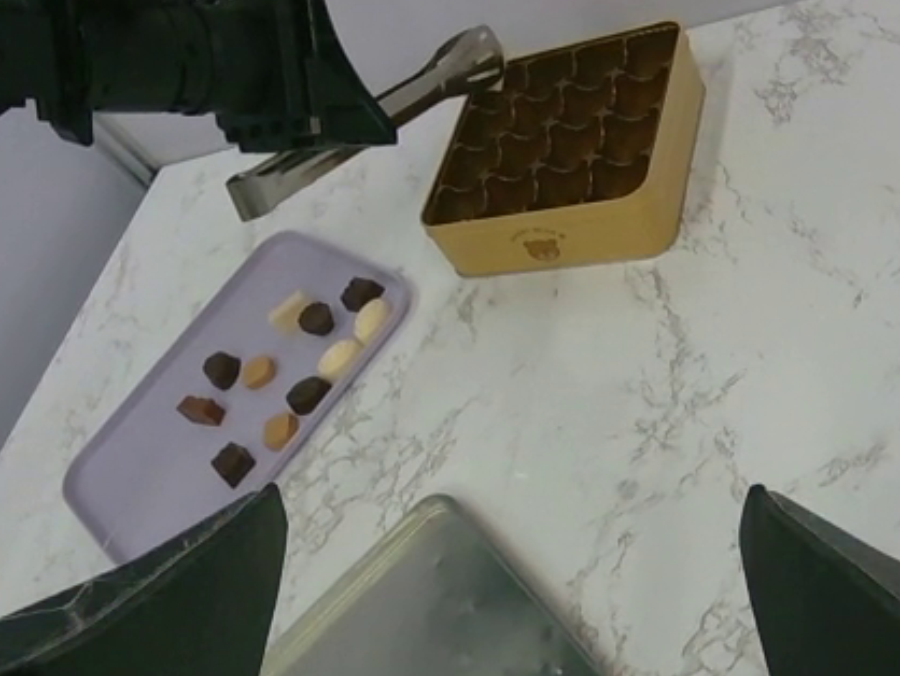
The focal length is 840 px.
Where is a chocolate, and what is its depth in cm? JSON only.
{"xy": [233, 461], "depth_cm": 63.6}
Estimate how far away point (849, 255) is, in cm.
50.7
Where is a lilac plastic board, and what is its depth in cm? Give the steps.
Pixel: (143, 483)
Edge pixels: (103, 550), (357, 257)
Size in pixels = √((357 - 103)² + (550 - 257)²) = 388 px
Real size ≈ 31.3 cm
Distance = focal length · real size / size in pixels = 840 · 31.3 / 388 = 67.8 cm
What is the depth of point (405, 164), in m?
0.77
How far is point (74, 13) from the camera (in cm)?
38.4
